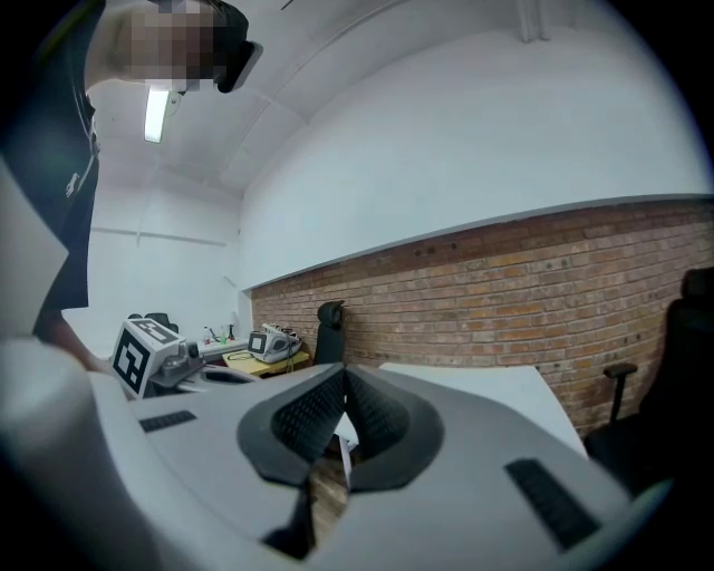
What distance is there between the spot at (386, 328) and the spot at (455, 144), in cm? About 109.5 cm
Which is further off, the spot at (455, 144) or the spot at (224, 156)? The spot at (224, 156)
Depth of the spot at (281, 289) from the viewer, in cm? About 170.5 cm
How far from the camera would you say the spot at (478, 202) is, in cm? About 59.9 cm
Order the spot at (234, 216) and the spot at (386, 328) by distance to the camera: which is closest? The spot at (386, 328)
So how far away from us is the spot at (338, 137) in this picture, in cm? About 108.8 cm
